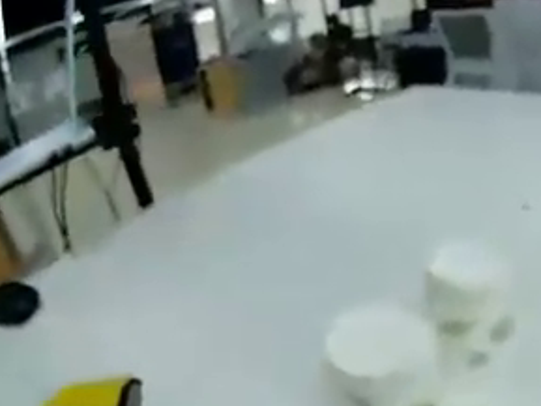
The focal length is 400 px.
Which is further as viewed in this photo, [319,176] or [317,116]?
[317,116]

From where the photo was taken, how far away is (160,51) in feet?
18.184

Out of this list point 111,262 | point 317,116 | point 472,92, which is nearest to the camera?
point 111,262

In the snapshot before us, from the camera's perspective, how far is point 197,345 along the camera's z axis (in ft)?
1.021

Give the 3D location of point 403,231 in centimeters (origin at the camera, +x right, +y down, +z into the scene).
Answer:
(13.6, 2.9, 39.2)

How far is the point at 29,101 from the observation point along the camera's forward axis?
5177 mm

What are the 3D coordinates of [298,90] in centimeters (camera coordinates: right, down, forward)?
(36.6, -160.1, 551.7)

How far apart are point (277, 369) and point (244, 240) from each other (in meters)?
0.209

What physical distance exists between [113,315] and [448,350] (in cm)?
32.3

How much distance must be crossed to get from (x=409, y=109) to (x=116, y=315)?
29.12 inches

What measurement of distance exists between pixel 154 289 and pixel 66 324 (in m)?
0.113

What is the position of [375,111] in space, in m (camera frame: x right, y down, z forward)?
(0.236, -0.213, 0.876)

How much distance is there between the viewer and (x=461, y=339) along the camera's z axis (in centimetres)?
18.8

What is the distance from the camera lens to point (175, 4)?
5.292m

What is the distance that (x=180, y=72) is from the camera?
566.2cm

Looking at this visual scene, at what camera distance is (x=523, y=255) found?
30.0cm

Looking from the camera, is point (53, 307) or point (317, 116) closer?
point (53, 307)

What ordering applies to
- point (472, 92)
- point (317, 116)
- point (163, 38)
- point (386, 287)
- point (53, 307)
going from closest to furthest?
point (386, 287)
point (53, 307)
point (472, 92)
point (317, 116)
point (163, 38)

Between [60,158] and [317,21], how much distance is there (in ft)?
17.869

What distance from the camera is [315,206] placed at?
1.615ft

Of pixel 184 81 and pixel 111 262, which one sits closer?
pixel 111 262

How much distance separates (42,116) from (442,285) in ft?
21.061

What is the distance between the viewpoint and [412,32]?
13.474 ft
